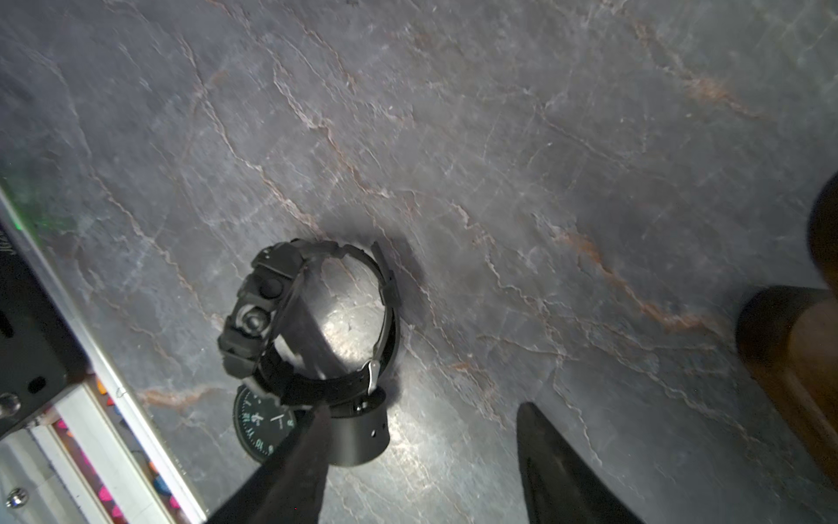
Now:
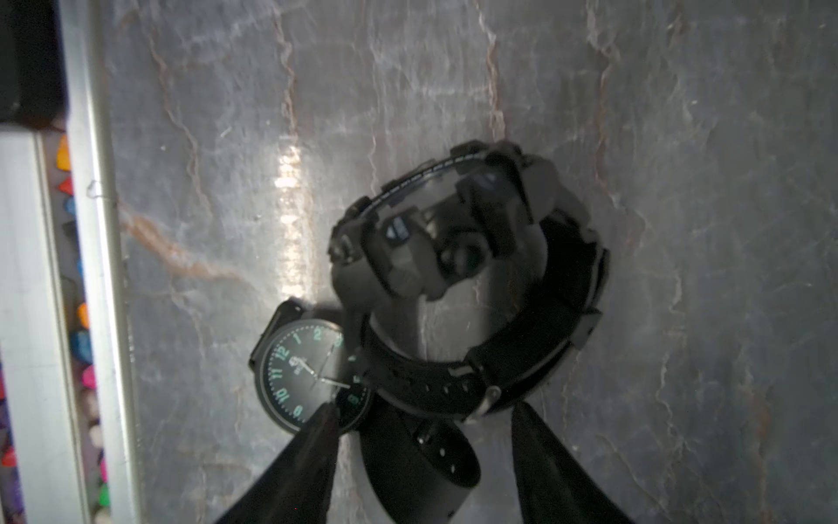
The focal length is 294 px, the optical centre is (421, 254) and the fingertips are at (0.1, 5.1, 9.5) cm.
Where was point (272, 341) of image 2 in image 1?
[238, 413]
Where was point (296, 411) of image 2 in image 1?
[269, 449]
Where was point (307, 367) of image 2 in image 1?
[260, 417]
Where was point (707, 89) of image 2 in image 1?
[393, 96]
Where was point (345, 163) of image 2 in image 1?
[227, 286]
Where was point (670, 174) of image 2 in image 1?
[405, 155]
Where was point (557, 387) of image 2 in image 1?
[430, 325]
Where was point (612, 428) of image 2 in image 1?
[485, 326]
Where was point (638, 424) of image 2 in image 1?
[502, 311]
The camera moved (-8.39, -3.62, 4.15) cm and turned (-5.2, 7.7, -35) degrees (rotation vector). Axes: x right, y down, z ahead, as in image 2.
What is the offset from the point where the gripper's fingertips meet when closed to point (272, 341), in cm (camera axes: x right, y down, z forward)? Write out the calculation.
Same point in image 1: (238, 413)
Lens distortion: small
Corrected for the turn = (238, 413) rotated by (5.2, -7.7, 35) degrees = (127, 243)
Disparity in x = 127 − 272 = -145 px
Pixels from centre = 127 − 421 = -294 px
Depth = (focal length × move right − pixels from centre × move ahead) / disparity = (294 × (-8.39) − (-294) × 4.15) / (-145) = (-2466.66 − (-1220.1)) / (-145) = -1246.56 / (-145) = 8.6 cm
Right of the camera ≈ -4.4 cm
Down from the camera ≈ 2.4 cm
From the fingertips = (right, down, depth) − fingertips = (-4.4, 2.4, 8.6) − (0.1, 5.1, 9.5) = (-4.5, -2.7, -0.9) cm
Between the fingers? no
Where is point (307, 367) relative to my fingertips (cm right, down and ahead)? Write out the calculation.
Same point in image 1: (260, 417)
Lens distortion: small
Corrected for the turn = (260, 417) rotated by (5.2, -7.7, 35) degrees = (148, 260)
Disparity in x = 148 − 307 = -159 px
Pixels from centre = 148 − 421 = -273 px
Depth = (focal length × move right − pixels from centre × move ahead) / disparity = (294 × (-8.39) − (-273) × 4.15) / (-159) = (-2466.66 − (-1132.95)) / (-159) = -1333.71 / (-159) = 8.4 cm
Right of the camera ≈ -3.3 cm
Down from the camera ≈ 3.0 cm
From the fingertips = (right, down, depth) − fingertips = (-3.3, 3.0, 8.4) − (0.1, 5.1, 9.5) = (-3.4, -2.1, -1.1) cm
Between the fingers? no
